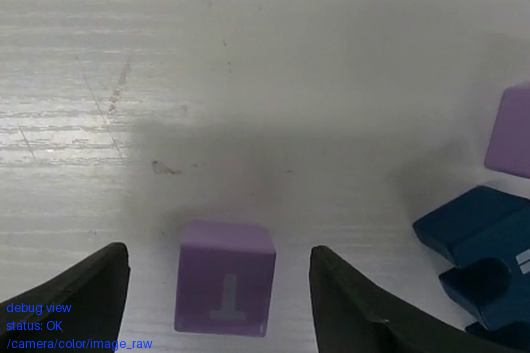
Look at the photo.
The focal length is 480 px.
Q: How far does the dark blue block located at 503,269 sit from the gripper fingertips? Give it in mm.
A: 92 millimeters.
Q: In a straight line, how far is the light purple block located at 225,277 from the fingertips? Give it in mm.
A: 10 millimeters.
